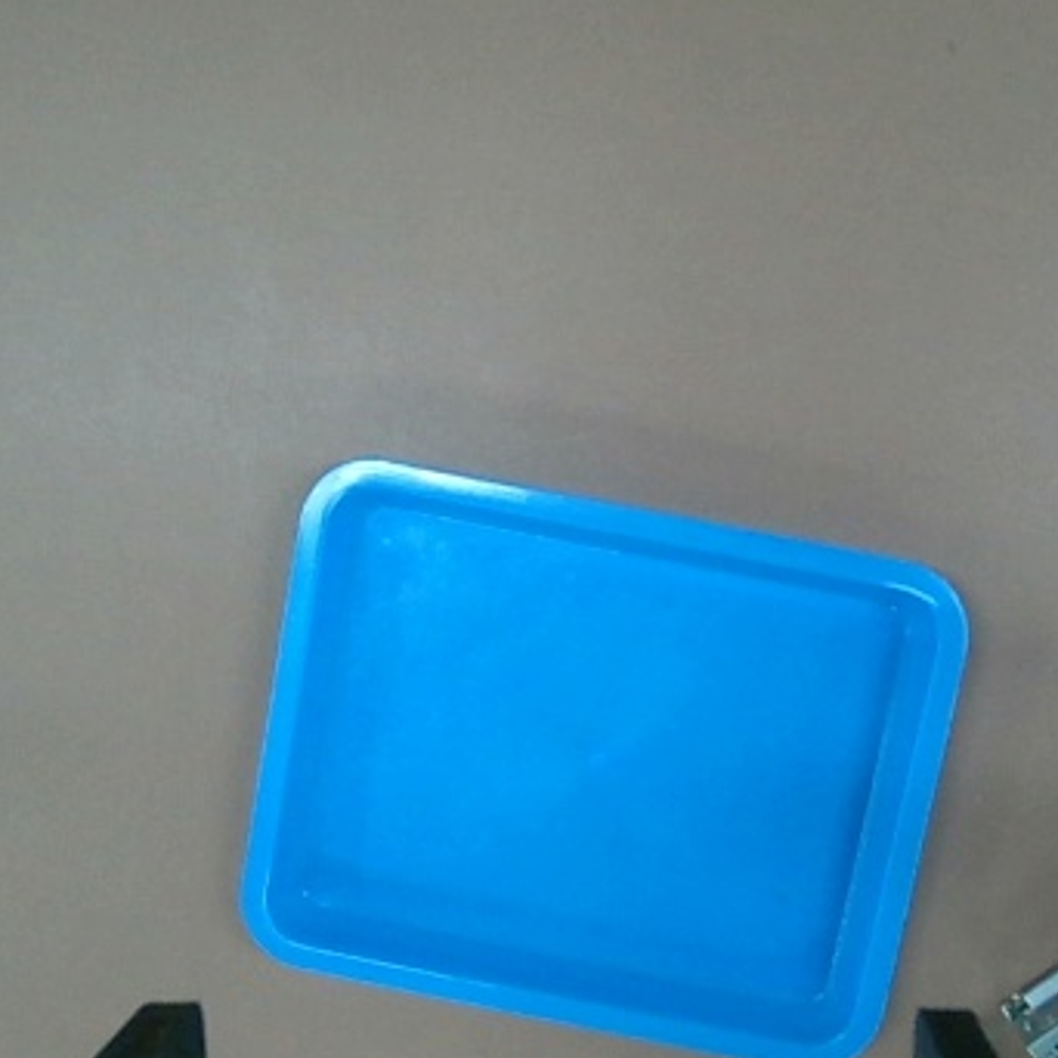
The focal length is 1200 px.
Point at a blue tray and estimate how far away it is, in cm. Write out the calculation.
Pixel: (601, 762)
Edge pixels: (274, 702), (924, 829)
Apparent size = sqrt((924 - 274)**2 + (829 - 702)**2) = 662 px
Physical size ~ 33.5 cm
Depth = focal length * physical size / apparent size = 1200 * 33.5 / 662 = 60.7 cm
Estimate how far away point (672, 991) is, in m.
0.633
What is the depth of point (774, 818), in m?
0.627
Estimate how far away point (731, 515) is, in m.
0.613
